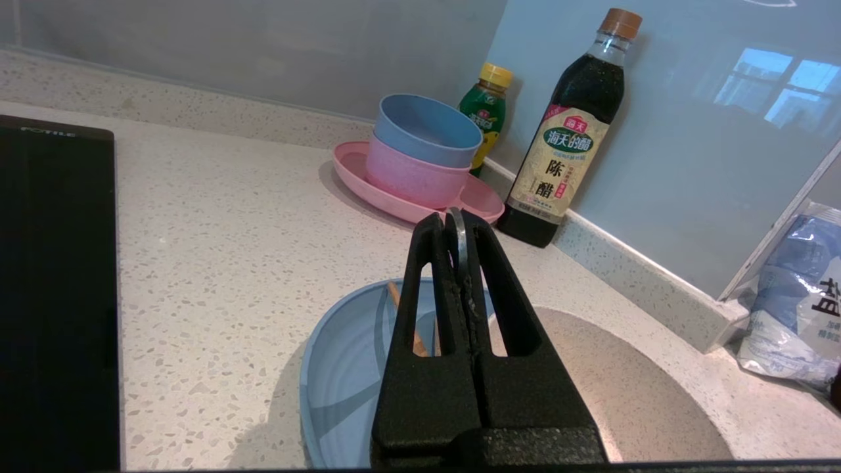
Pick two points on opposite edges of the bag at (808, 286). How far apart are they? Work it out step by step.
True span ~ 16.1 cm
Edges: (784, 378), (829, 208)
Span in pixels = sqrt((829 - 784)**2 + (378 - 208)**2) = 176 px
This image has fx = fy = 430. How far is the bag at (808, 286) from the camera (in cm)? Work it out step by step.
Distance = focal length * true span / span in pixels = 430 * 16.1 / 176 = 39.3 cm
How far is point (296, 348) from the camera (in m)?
0.230
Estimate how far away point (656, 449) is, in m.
0.206
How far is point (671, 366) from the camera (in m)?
0.354
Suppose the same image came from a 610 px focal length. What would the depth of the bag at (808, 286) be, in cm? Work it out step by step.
Distance = focal length * true span / span in pixels = 610 * 16.1 / 176 = 55.8 cm
